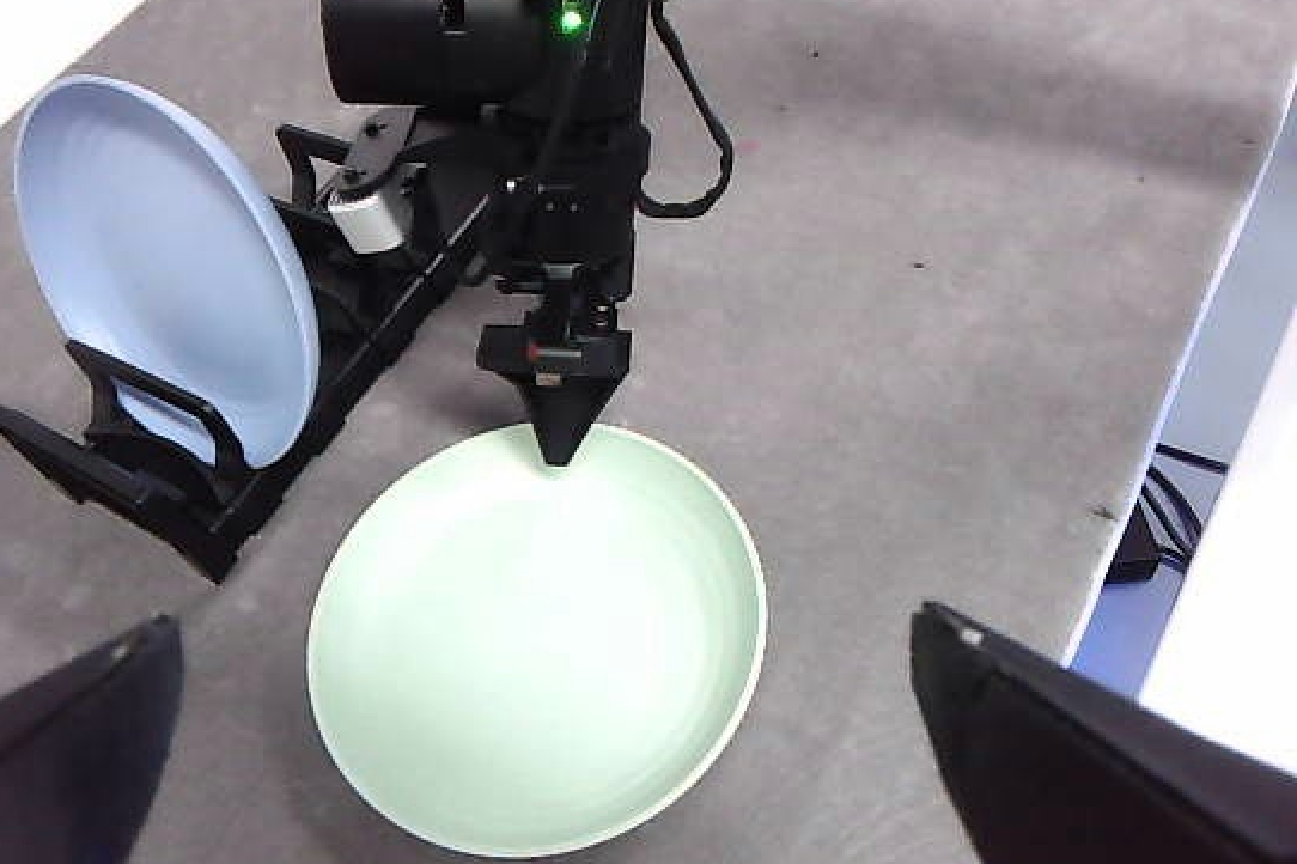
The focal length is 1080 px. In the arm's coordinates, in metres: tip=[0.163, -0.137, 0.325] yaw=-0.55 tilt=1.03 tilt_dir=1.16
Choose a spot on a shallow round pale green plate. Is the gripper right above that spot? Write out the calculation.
Shallow round pale green plate: pixel (539, 637)
Where the gripper would land: below the picture
Error right in the picture ≈ -0.076 m
Error up in the picture ≈ 0.158 m
Picture right, in the arm's axes = (cos(yaw), sin(yaw)) = (cos(-0.55), sin(-0.55)) = (0.853, -0.523)
Picture up, in the arm's axes = (-sin(yaw), cos(yaw)) = (0.523, 0.853)
Move = error right × picture right + error up × picture up = -0.076 × (0.853, -0.523) + 0.158 × (0.523, 0.853) = (0.018, 0.175) m
New position = tip + move = (0.163, -0.137) + (0.018, 0.175) = (0.181, 0.038) m
Distance to move = √(0.018² + 0.175²) = 0.176 m
Lined up (within 0.02 m)? 0.176 ≥ 0.02, so no
